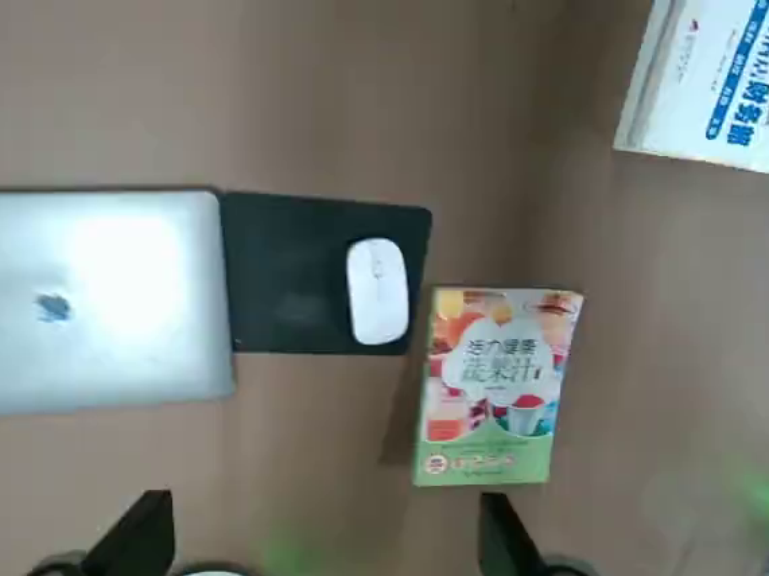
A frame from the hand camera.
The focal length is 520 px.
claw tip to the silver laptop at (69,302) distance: 16in
